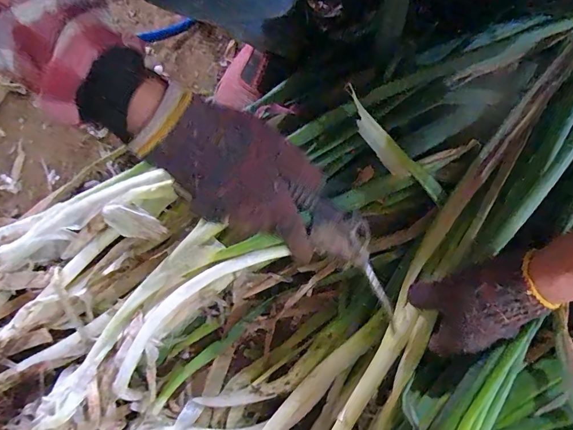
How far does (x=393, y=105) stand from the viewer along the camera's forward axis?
382mm

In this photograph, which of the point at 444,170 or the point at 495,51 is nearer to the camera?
the point at 495,51

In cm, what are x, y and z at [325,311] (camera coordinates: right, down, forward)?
(5.3, 13.0, 50.8)

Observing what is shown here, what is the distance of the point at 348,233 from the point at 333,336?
7.14 inches

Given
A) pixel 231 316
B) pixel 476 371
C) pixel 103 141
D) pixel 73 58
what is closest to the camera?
pixel 73 58

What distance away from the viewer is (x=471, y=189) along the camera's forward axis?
0.390m

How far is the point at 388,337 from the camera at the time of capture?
39.9 centimetres

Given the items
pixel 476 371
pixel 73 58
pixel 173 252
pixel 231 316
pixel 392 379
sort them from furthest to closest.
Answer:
pixel 231 316 > pixel 173 252 > pixel 392 379 > pixel 476 371 > pixel 73 58

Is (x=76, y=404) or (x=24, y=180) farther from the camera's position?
(x=24, y=180)

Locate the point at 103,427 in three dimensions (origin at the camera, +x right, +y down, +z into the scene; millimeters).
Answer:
(-214, 251, 462)

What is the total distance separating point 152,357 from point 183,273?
111mm

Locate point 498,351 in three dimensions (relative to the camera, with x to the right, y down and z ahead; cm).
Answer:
(19.0, 12.1, 32.5)

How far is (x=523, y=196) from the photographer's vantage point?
14.29 inches

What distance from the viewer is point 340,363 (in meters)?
0.445

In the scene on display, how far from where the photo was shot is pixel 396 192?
0.413 metres

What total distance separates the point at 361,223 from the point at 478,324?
0.425ft

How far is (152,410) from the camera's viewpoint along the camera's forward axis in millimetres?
505

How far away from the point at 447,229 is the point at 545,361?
0.151 m

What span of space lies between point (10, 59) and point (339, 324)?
1.309 ft

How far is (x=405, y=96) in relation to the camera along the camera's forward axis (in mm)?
379

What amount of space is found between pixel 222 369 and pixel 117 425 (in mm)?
135

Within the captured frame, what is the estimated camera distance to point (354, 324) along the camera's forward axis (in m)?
0.458

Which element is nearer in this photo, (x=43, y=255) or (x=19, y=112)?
(x=43, y=255)
